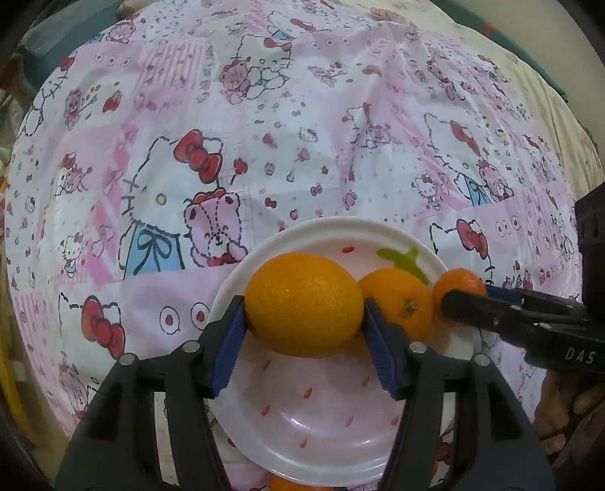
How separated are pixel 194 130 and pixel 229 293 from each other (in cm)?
15.0

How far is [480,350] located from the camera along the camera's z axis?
0.505 ft

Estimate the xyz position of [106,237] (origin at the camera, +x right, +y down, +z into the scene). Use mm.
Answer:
(-152, -4, 132)

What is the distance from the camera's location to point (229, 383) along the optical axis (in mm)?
118

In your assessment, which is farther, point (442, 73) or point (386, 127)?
point (442, 73)

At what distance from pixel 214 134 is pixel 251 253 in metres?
0.12

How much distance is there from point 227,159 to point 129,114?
0.480 ft

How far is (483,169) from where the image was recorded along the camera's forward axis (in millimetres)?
223

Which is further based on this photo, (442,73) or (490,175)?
(442,73)

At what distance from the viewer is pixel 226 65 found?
0.22 m

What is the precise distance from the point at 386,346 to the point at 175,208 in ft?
0.53

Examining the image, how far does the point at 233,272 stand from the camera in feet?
0.45

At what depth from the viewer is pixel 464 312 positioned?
108 millimetres

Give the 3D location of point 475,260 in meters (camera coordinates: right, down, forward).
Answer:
(0.164, 0.017, 0.178)

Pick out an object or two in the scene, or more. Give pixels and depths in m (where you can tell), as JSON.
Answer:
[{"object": "plate", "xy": [263, 257]}, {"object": "orange", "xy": [397, 298], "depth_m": 0.122}]

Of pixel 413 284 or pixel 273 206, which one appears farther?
pixel 273 206

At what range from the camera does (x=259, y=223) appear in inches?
6.37

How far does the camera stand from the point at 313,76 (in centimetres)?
22.3
